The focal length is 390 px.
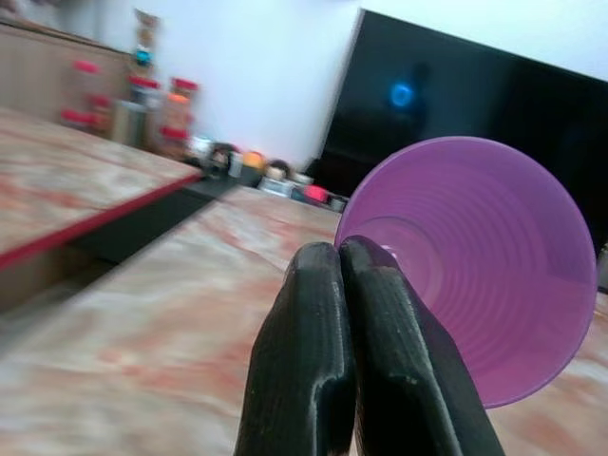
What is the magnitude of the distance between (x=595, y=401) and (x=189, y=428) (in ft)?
1.399

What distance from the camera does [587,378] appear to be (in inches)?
17.74

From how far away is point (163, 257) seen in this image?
1.491 feet

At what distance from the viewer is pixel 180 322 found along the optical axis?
353 millimetres

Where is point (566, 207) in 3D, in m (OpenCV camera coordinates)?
(0.081, -0.007, 0.115)

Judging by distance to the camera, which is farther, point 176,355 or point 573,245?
point 176,355

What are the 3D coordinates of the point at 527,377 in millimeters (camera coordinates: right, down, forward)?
(68, 45, 114)

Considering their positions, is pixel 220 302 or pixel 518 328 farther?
pixel 220 302

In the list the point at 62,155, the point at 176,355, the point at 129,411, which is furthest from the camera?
the point at 62,155

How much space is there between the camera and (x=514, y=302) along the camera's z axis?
13.6 cm

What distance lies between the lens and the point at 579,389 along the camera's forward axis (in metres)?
0.424

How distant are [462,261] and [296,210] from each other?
659mm

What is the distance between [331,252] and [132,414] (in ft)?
0.773

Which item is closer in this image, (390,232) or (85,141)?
(390,232)

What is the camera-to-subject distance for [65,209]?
50.5 centimetres

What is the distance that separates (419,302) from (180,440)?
23.7cm

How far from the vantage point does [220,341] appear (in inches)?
13.48

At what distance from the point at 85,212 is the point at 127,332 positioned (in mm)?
261

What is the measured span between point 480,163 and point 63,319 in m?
0.336

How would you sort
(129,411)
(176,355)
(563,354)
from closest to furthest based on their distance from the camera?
(563,354), (129,411), (176,355)

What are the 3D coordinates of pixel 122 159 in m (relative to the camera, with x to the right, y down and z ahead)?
(-0.394, -0.154, 0.833)

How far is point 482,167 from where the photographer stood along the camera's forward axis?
0.126m

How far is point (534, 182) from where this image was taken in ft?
0.389
